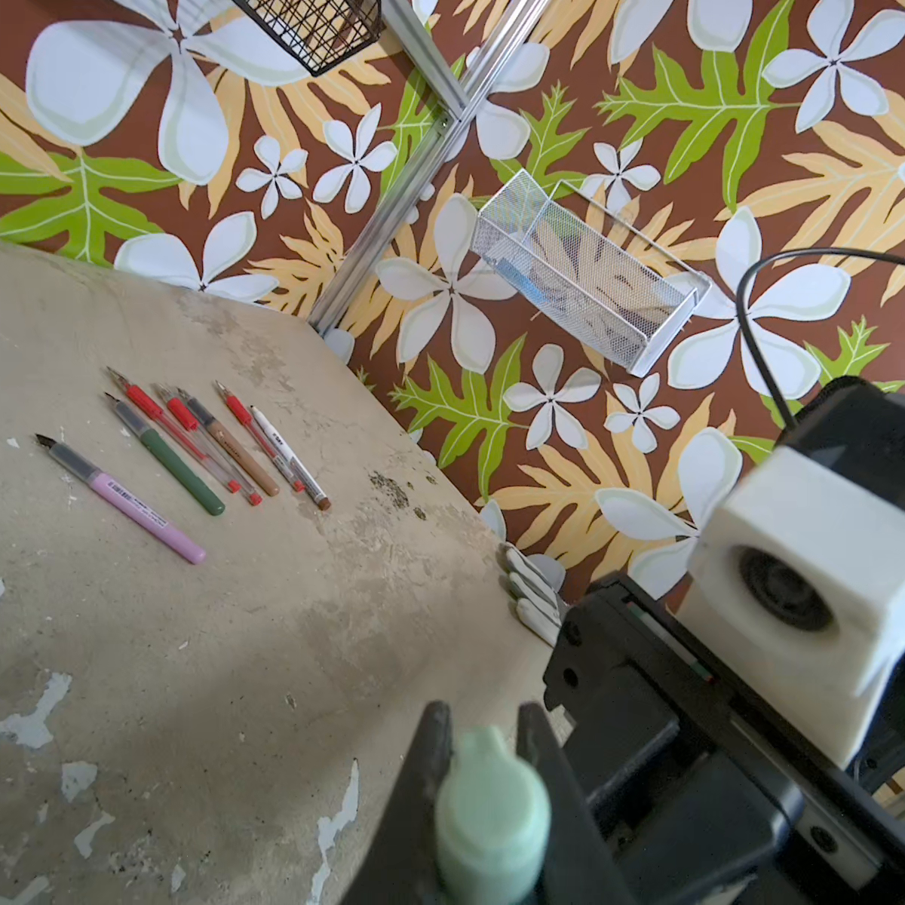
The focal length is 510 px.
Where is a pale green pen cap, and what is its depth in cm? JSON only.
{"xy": [491, 815], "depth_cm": 6.1}
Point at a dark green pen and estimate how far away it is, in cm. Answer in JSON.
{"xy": [124, 409], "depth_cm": 38.5}
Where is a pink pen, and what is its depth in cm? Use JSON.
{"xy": [108, 488], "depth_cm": 32.2}
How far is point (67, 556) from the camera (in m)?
0.282
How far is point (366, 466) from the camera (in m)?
0.595
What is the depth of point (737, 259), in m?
0.648
